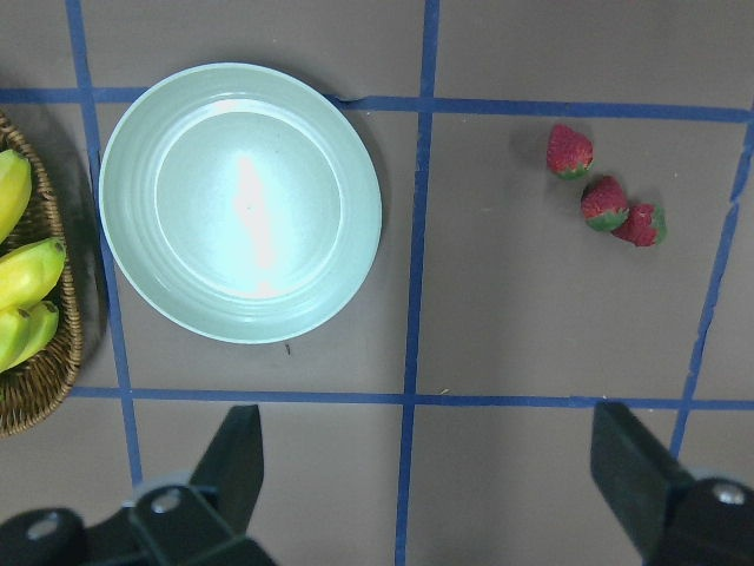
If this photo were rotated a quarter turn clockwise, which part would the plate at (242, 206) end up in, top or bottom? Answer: top
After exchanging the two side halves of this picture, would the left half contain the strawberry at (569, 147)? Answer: yes
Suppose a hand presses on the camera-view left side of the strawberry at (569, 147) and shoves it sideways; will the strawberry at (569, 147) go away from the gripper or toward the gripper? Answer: away from the gripper
